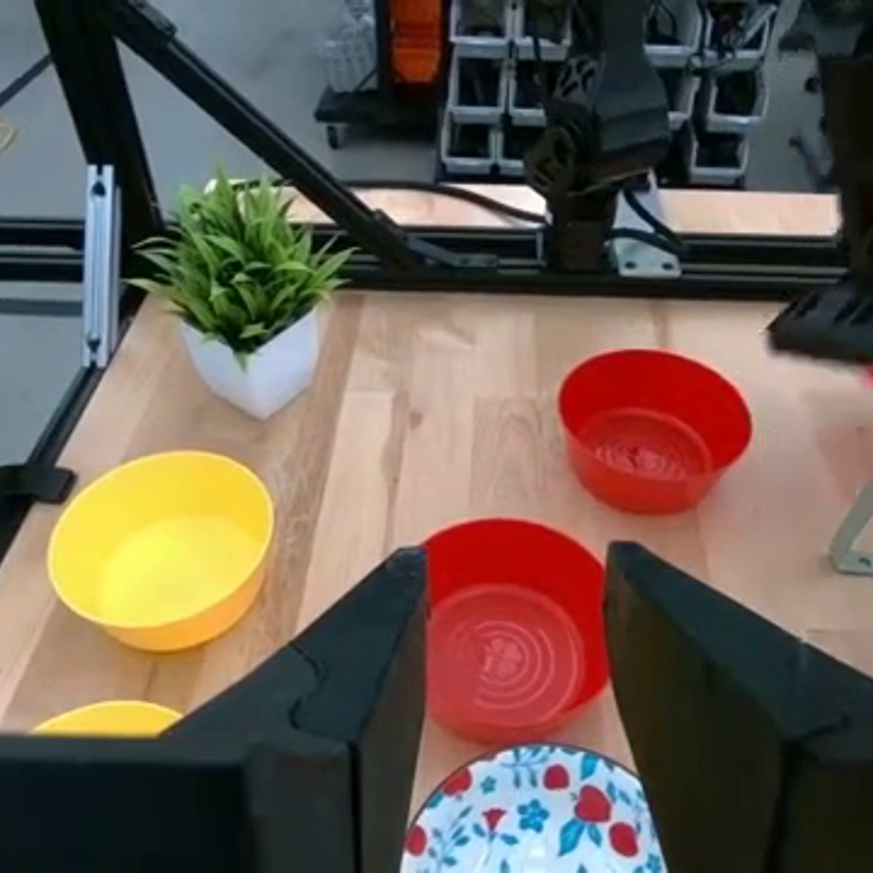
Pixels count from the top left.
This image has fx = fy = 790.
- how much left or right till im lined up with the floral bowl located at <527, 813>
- Right 0.030 m
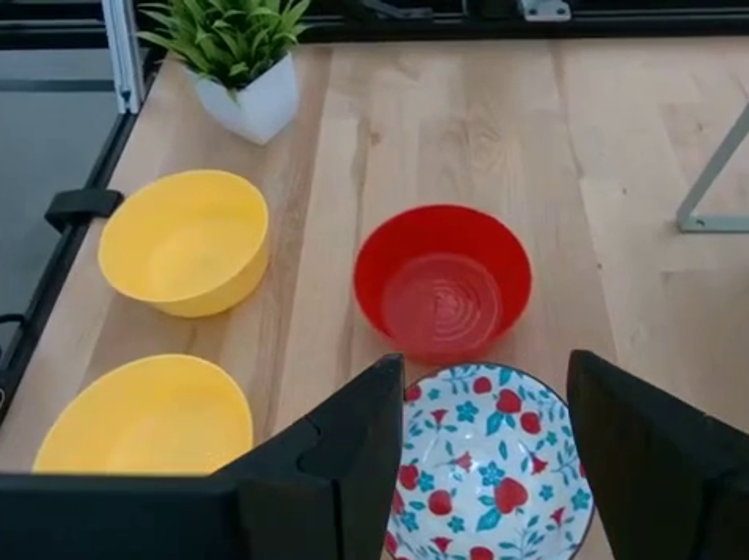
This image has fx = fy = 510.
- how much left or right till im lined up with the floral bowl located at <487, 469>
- Right 0.023 m
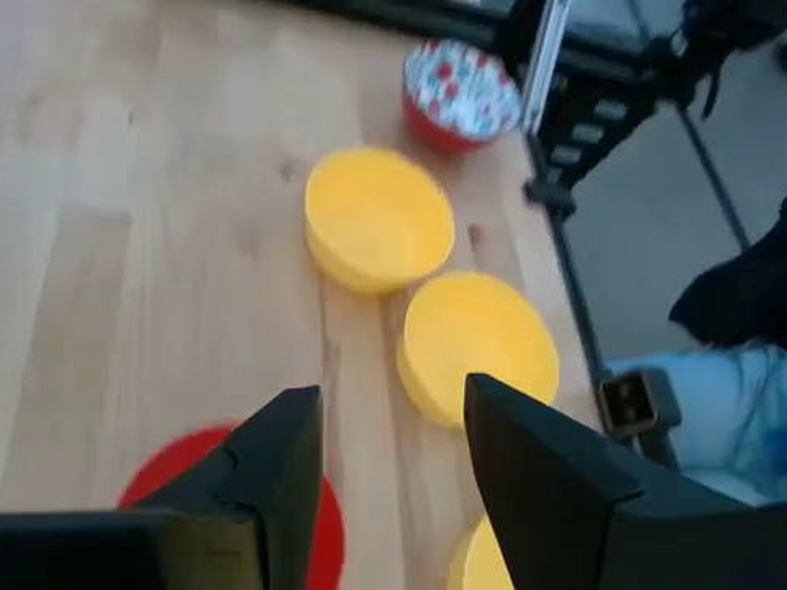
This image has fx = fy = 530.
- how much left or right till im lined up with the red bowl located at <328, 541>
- Left 0.017 m
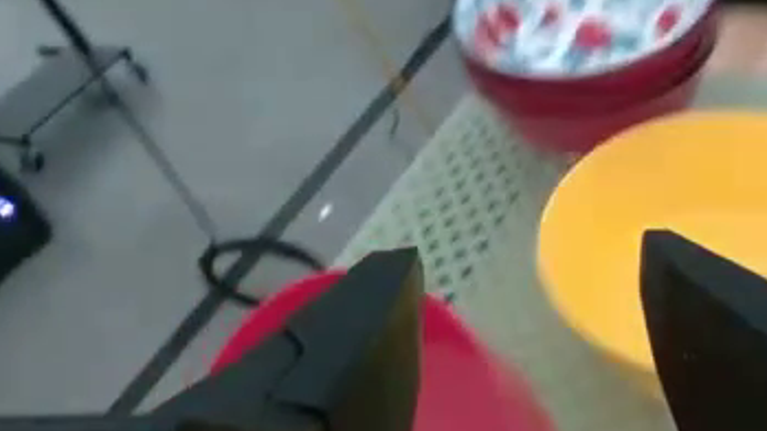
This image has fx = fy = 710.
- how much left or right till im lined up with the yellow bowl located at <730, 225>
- Right 0.099 m
